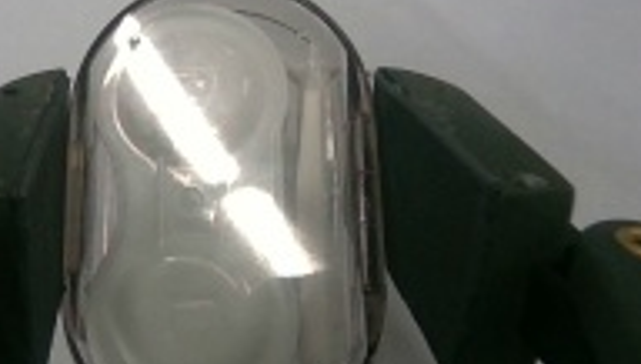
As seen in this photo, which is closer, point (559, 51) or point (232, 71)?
point (232, 71)

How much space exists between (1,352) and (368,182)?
47mm

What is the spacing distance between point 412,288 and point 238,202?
24mm

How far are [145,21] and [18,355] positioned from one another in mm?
43

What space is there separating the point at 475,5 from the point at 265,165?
7.9 cm

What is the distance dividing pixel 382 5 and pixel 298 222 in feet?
0.26

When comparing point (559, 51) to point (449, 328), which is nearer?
point (449, 328)

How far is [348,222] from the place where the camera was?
0.282ft

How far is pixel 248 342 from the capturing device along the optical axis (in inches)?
3.15

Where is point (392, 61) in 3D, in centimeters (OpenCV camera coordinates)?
(1.3, -2.3, 14.6)

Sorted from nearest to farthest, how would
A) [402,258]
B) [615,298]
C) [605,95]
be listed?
[615,298] < [402,258] < [605,95]

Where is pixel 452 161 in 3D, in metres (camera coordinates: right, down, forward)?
(0.013, -0.002, 0.080)

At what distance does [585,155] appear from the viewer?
0.14m

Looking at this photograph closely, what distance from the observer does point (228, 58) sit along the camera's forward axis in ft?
0.28

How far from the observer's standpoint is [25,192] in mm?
69

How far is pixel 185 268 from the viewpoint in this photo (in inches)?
3.19

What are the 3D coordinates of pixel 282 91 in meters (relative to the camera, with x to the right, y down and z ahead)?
(-0.005, -0.011, 0.087)

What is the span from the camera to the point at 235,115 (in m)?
0.09

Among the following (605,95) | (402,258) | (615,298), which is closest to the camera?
(615,298)

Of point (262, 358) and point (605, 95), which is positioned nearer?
point (262, 358)

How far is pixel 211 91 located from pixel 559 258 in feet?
0.13

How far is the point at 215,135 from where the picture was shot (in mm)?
85

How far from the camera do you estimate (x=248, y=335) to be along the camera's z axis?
0.262 ft
